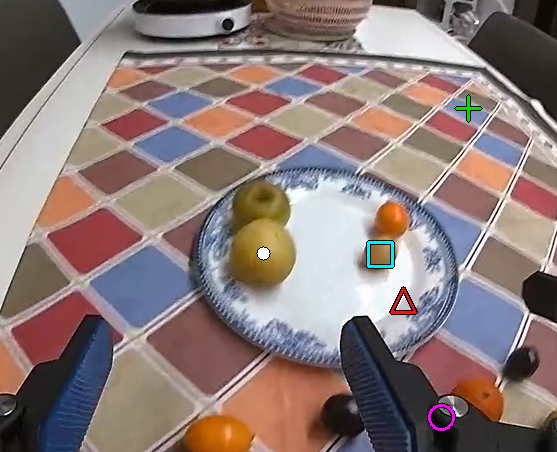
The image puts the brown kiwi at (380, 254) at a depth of 336 mm.
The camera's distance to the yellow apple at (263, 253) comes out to 299 mm.
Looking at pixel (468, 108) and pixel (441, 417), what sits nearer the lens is pixel (441, 417).
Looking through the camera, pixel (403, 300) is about 323 mm away.
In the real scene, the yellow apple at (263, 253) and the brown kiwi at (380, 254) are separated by 100 mm, point to point.
